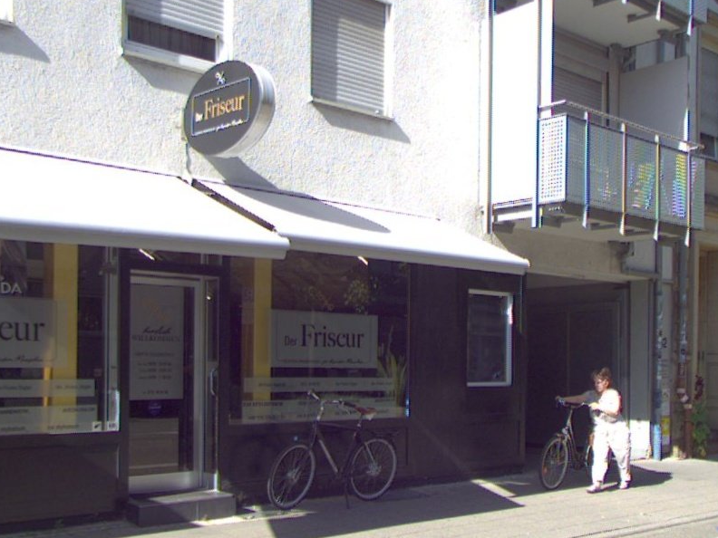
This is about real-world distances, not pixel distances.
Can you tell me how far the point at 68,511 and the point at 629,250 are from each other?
913 cm

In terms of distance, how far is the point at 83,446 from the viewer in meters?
7.88

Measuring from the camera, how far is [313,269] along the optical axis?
11.9 meters

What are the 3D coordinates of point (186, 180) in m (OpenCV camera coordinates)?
(-1.65, -0.80, 8.63)

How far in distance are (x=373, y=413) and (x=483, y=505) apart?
151 centimetres

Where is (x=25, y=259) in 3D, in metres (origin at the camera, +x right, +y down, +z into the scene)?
(-2.95, -0.08, 7.90)

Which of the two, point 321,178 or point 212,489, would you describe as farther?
point 321,178

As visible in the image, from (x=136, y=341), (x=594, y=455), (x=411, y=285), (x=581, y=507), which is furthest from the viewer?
(x=594, y=455)

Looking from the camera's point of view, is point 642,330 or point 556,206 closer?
point 556,206

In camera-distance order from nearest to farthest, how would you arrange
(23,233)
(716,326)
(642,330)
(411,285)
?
(23,233)
(411,285)
(642,330)
(716,326)

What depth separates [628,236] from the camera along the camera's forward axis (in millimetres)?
13543

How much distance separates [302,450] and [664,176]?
20.8 feet

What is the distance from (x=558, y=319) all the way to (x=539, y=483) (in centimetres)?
504

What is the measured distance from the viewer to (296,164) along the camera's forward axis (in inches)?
385

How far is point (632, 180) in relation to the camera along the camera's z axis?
11606 millimetres

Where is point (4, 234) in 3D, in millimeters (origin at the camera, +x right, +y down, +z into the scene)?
(-2274, -214, 5731)

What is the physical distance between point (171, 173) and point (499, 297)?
5315 millimetres

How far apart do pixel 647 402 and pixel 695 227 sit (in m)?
2.98

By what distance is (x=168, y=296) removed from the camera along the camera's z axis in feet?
29.6

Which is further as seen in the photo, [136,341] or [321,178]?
[321,178]

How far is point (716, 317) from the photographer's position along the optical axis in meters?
16.6

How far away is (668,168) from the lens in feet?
41.4

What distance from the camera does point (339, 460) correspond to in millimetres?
9671
